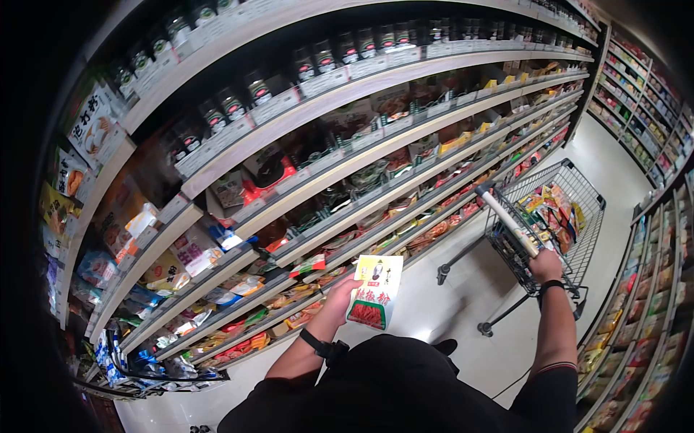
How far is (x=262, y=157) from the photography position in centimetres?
51.0

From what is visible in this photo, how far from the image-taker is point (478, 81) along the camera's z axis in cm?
63.3

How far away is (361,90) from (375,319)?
0.46 meters

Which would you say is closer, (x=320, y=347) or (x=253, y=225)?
(x=320, y=347)

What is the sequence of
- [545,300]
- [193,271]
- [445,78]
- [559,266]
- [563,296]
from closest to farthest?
[563,296] < [545,300] < [559,266] < [193,271] < [445,78]

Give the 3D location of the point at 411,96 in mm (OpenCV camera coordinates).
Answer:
(112, -363, 549)

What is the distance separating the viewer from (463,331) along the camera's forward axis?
1287 mm

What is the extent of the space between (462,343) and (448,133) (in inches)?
51.00

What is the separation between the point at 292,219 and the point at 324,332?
40.4 centimetres

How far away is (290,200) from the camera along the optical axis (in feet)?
1.76

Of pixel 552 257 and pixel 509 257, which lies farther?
pixel 509 257

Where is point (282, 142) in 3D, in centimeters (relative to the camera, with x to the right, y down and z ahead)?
(-24.7, -22.5, 54.4)

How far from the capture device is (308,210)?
27.61 inches

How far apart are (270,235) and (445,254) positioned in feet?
4.17

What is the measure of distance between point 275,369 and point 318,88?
22.79 inches

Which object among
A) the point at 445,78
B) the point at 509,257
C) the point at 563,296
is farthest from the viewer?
the point at 509,257

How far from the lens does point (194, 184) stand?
0.32 metres

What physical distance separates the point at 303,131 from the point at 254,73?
26.5 centimetres

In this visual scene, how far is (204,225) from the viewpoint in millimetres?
516

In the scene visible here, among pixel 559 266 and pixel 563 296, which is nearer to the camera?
pixel 563 296

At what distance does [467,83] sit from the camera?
0.62m

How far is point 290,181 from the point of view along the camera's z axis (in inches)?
20.31

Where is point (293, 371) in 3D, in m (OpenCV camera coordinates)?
(-0.156, 0.292, 0.348)
